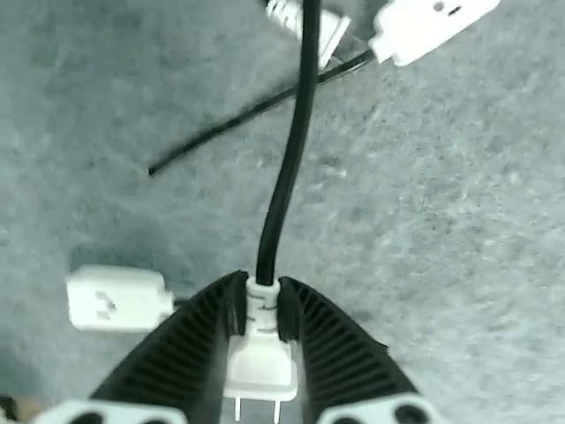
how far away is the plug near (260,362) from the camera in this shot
about 11.9cm
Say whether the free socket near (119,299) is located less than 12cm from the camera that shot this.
no
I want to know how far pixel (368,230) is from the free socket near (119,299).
about 14.2cm
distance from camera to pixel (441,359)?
about 24.3cm
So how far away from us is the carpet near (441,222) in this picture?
about 22.1cm
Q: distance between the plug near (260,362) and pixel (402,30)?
about 15.6cm
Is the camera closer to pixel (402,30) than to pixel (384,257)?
yes
